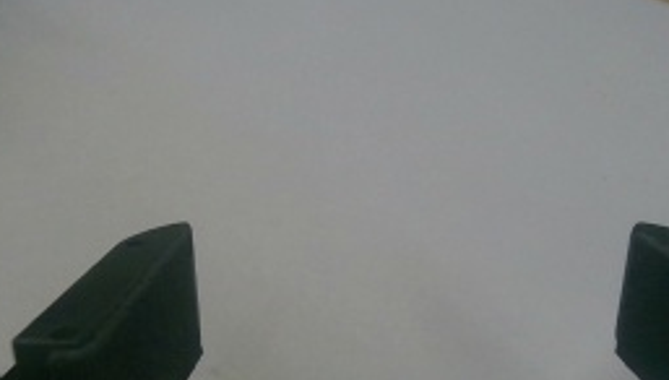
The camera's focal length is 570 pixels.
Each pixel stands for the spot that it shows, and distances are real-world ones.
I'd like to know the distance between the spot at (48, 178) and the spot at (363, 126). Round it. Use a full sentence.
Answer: The distance separating the spot at (48, 178) and the spot at (363, 126) is roughly 14 cm.
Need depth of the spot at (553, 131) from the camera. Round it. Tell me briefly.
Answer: The scene depth at the spot at (553, 131) is 28 cm.
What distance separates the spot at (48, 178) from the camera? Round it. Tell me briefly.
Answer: The scene depth at the spot at (48, 178) is 23 cm.
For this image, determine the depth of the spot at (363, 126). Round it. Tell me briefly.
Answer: The spot at (363, 126) is at a depth of 27 cm.
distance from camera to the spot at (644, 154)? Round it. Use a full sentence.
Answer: The photo places the spot at (644, 154) at a depth of 27 cm.
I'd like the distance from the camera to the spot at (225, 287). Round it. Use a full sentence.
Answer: The camera is separated from the spot at (225, 287) by 19 cm.
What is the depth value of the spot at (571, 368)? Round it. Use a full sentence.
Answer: The range from the camera to the spot at (571, 368) is 18 cm.
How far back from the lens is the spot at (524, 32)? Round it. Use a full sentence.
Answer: The spot at (524, 32) has a depth from the camera of 36 cm.
